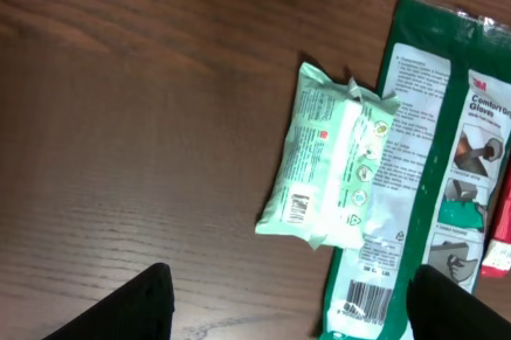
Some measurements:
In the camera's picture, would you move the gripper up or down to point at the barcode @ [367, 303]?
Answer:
down
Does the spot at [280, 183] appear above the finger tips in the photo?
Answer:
yes
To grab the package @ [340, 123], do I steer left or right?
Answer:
right
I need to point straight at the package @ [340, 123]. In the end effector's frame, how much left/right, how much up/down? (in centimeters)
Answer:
3.8 centimeters to the right and 3.0 centimeters down
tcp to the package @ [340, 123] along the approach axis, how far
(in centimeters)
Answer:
~18.7 centimeters
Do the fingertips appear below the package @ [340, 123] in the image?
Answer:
yes
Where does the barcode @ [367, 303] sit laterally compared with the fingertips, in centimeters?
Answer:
6.4 centimeters to the right
